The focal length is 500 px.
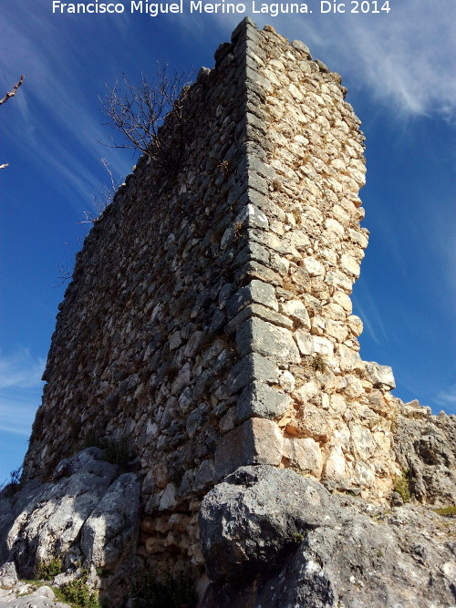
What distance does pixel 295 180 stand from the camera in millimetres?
4148

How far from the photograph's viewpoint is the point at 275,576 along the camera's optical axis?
7.17 feet

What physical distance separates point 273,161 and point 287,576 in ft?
9.93

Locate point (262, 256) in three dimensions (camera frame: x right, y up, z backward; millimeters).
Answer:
(239, 332, -3496)

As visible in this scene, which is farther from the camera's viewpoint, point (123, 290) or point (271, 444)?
point (123, 290)

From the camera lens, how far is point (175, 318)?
14.2 feet

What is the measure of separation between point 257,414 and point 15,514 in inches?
120

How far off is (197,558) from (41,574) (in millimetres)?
1185

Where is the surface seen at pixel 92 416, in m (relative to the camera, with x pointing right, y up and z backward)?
(-1.49, -1.23, -5.48)

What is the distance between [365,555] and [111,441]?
10.3 ft

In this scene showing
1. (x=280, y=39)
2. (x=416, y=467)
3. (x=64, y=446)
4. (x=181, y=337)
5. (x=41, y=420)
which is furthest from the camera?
(x=41, y=420)

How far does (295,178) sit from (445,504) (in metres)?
2.67

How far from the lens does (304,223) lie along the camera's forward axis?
397 cm

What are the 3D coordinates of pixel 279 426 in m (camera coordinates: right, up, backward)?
(0.31, -0.73, -2.98)

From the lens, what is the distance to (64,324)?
27.6 feet

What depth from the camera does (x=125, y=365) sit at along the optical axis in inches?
204

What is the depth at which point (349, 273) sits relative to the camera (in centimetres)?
413

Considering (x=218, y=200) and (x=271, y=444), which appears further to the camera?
(x=218, y=200)

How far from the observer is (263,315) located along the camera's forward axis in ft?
10.7

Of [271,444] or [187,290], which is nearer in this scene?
[271,444]

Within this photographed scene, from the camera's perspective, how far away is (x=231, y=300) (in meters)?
3.47

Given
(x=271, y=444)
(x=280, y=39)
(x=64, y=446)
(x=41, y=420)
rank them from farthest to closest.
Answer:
(x=41, y=420) > (x=64, y=446) > (x=280, y=39) > (x=271, y=444)

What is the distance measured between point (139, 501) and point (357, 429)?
1719 mm
